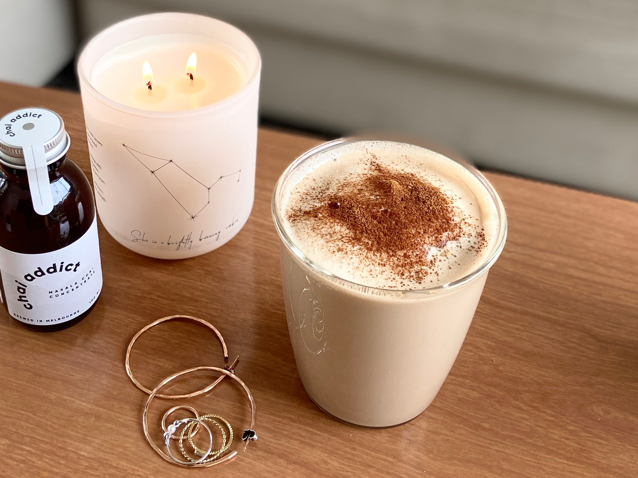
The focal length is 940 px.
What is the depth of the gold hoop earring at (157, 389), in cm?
52.1
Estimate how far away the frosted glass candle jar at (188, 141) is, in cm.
55.0
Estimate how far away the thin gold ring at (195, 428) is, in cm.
48.1
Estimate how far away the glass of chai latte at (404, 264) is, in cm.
45.2
